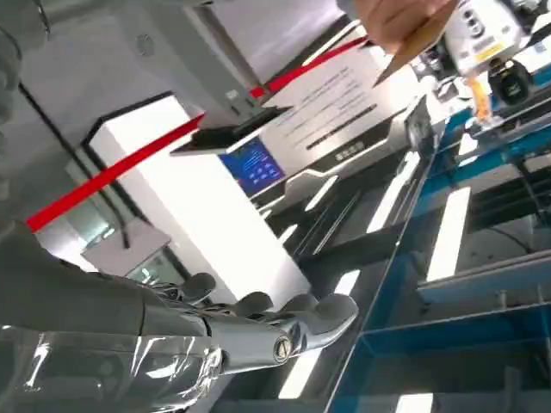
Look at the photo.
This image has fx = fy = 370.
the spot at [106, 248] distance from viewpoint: 61 inches
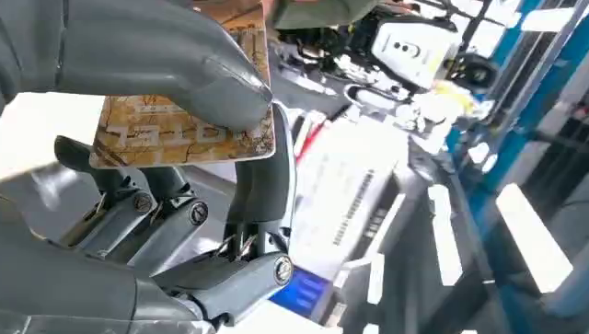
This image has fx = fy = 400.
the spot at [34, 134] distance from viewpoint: 19 inches
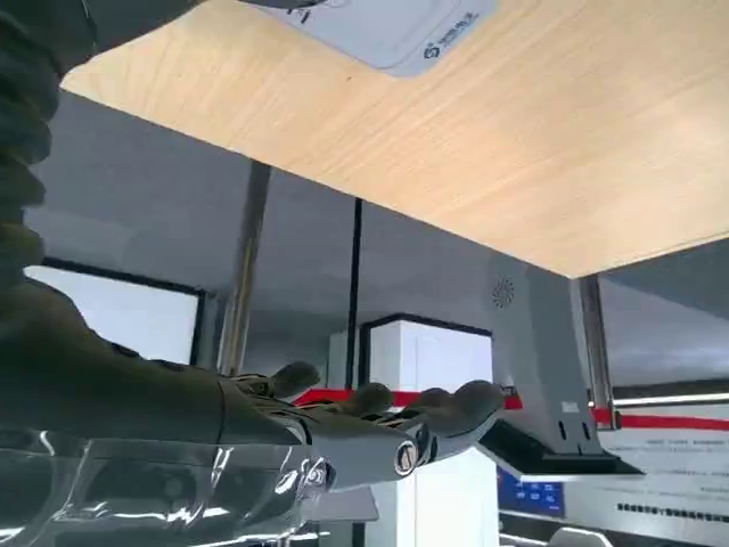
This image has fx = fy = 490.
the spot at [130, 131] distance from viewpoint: 69 inches
